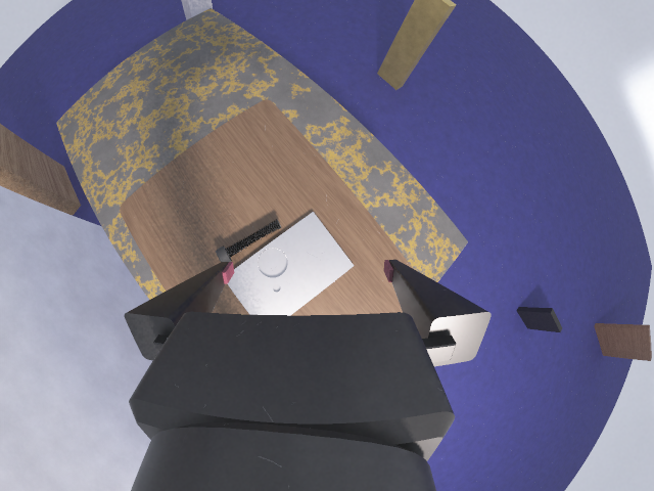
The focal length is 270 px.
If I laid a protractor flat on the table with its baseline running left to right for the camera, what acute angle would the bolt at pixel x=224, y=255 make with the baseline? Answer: approx. 31°
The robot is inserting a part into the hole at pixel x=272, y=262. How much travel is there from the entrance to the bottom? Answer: approx. 0.5 cm
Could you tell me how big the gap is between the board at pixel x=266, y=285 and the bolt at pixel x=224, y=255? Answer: approx. 0.9 cm
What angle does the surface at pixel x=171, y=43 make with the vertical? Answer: approx. 90°
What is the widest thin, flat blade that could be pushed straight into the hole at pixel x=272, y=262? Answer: approx. 5.4 cm
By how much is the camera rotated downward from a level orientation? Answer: approx. 78°
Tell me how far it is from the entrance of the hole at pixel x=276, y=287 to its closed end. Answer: approx. 0.4 cm
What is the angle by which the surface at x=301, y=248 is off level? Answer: approx. 0°
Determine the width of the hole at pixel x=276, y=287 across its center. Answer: approx. 1.4 cm
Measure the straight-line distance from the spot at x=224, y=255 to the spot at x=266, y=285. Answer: approx. 9.1 cm
